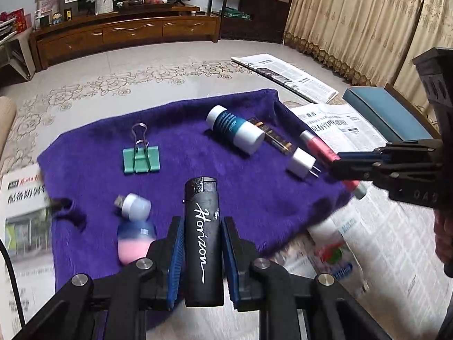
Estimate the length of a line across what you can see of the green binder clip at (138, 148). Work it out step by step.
Physical span: about 4.0 cm
Endpoints: (123, 149), (158, 147)
Span in the image = sqrt((158 - 123)^2 + (149 - 147)^2) = 35 px
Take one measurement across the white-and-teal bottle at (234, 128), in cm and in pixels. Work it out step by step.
Physical span: about 3.5 cm
Endpoints: (227, 141), (241, 118)
Span in the image = sqrt((241 - 227)^2 + (141 - 118)^2) = 27 px
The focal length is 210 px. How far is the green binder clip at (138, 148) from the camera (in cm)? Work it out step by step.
Distance = focal length * physical span / span in the image = 210 * 4.0 / 35 = 24.0 cm
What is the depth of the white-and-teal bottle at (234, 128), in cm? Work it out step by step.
Distance = focal length * physical span / span in the image = 210 * 3.5 / 27 = 27.2 cm
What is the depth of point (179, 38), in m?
1.809
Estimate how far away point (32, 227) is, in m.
0.175
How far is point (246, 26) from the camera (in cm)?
204.2
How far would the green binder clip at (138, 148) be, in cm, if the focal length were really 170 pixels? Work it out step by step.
Distance = focal length * physical span / span in the image = 170 * 4.0 / 35 = 19.4 cm
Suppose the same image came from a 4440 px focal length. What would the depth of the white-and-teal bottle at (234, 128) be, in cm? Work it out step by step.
Distance = focal length * physical span / span in the image = 4440 * 3.5 / 27 = 575.6 cm
